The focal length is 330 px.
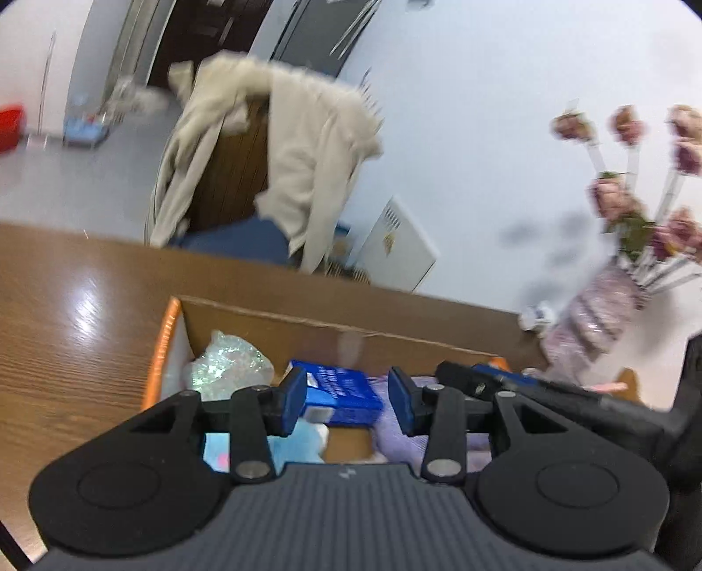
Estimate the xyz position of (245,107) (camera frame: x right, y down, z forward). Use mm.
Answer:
(-255, -452, 680)

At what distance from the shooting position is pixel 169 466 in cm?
5.4

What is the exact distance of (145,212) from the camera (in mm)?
1453

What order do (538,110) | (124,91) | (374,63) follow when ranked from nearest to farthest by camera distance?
1. (538,110)
2. (374,63)
3. (124,91)

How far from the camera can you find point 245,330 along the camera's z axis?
0.243m

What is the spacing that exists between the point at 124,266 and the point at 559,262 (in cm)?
82.7

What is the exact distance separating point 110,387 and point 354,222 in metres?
1.460

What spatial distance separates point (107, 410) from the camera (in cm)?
18.3

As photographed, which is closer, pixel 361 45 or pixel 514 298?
pixel 514 298

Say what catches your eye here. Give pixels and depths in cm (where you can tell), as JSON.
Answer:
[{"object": "brown wooden table", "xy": [66, 330]}, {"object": "blue tissue pack", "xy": [340, 390], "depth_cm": 25.8}, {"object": "orange-edged cardboard box", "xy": [166, 333]}, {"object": "shiny clear bag", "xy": [228, 364]}]

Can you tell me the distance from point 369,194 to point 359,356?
4.353 ft

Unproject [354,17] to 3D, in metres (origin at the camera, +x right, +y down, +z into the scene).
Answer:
(0.036, -2.147, 1.889)

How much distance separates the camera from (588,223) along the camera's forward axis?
1.955 feet

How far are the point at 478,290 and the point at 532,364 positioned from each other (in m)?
0.389

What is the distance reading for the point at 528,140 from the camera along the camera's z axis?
2.485 feet

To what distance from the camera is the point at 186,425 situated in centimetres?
7.3

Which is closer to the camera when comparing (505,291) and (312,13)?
(505,291)

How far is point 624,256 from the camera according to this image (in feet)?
1.397
